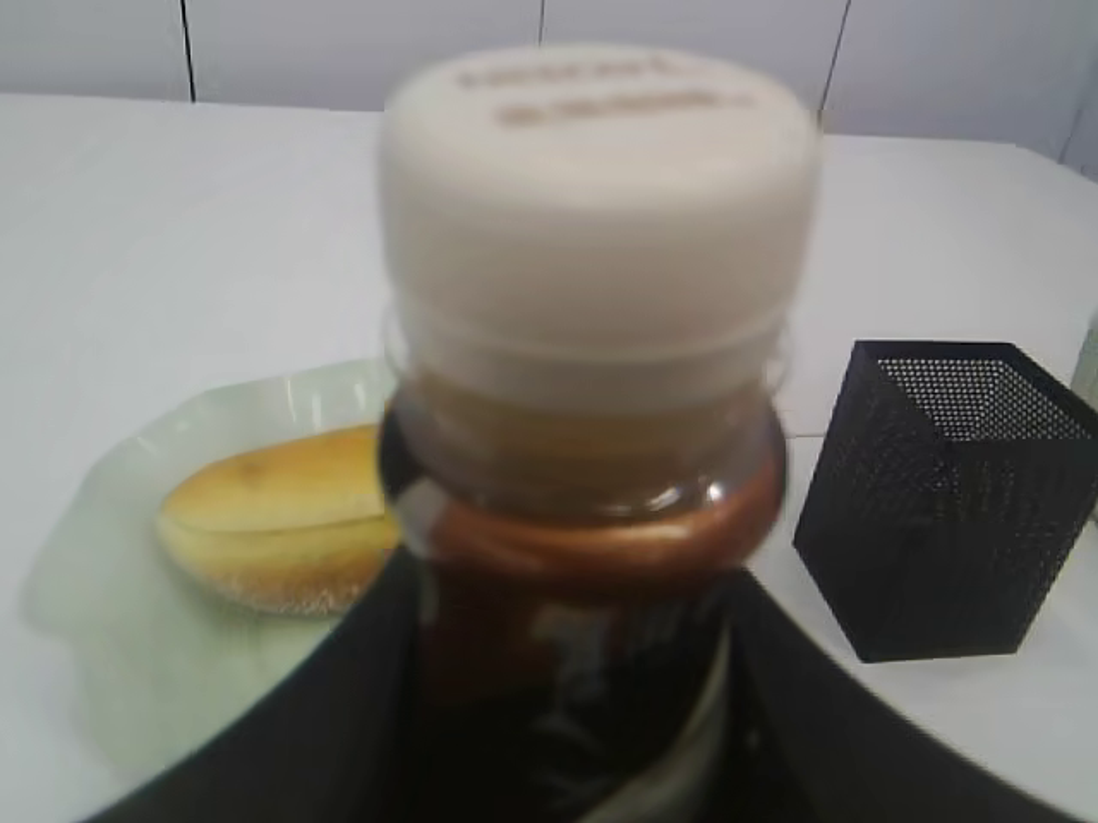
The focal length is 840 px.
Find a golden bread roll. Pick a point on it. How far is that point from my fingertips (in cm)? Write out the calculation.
Where the fingertips would meet: at (566, 604), depth ~ 12.0 cm
Golden bread roll: at (283, 527), depth ~ 29.7 cm
Forward = object depth - fingertip depth = 29.7 - 12.0 = 17.7 cm
Right of the fingertips ~ -9.6 cm
Down from the fingertips ~ 1.9 cm
Distance = sqrt(forward**2 + right**2 + down**2) = sqrt(17.7**2 + (-9.6)**2 + 1.9**2) = 20.2 cm
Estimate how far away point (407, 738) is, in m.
0.091
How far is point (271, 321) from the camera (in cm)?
53.8
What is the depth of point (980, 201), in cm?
90.0
